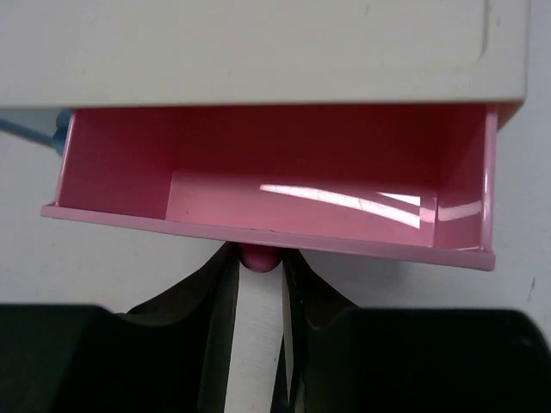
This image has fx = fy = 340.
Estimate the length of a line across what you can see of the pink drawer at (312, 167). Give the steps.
Real size ≈ 13.2 cm
Edges: (68, 140), (492, 188)
Apparent size = √((492 − 68)² + (188 − 140)²) = 427 px
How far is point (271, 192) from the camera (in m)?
0.15
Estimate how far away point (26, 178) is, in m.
0.34
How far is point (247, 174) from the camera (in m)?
0.16
